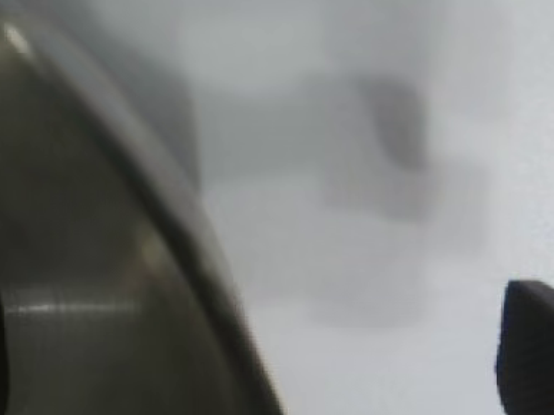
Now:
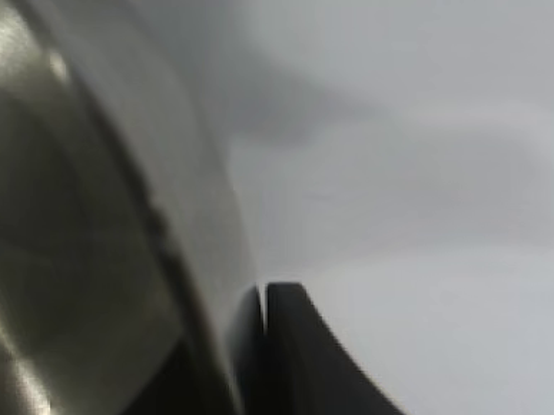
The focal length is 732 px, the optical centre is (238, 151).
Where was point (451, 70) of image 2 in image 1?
[198, 32]
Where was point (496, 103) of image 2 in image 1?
[247, 69]
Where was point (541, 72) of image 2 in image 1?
[293, 33]
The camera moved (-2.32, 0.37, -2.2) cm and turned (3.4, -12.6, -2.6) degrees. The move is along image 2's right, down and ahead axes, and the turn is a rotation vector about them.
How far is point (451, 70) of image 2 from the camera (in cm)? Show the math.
Match in image 1: (198, 32)
Lens distortion: small
Corrected for the turn = (198, 32) rotated by (-3.4, 12.6, 2.6) degrees = (364, 77)
Shift in x = 364 - 451 = -87 px
Pixels from centre = 364 - 238 = 126 px
Depth = (focal length * move right - pixels from centre * move ahead) / shift = (732 * (-2.32) - 126 * (-2.2)) / (-87) = (-1698.24 - (-277.2)) / (-87) = -1421.04 / (-87) = 16.3 cm
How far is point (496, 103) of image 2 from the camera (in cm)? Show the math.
Match in image 1: (247, 69)
Lens distortion: small
Corrected for the turn = (247, 69) rotated by (-3.4, 12.6, 2.6) degrees = (413, 115)
Shift in x = 413 - 496 = -83 px
Pixels from centre = 413 - 238 = 175 px
Depth = (focal length * move right - pixels from centre * move ahead) / shift = (732 * (-2.32) - 175 * (-2.2)) / (-83) = (-1698.24 - (-385)) / (-83) = -1313.24 / (-83) = 15.8 cm
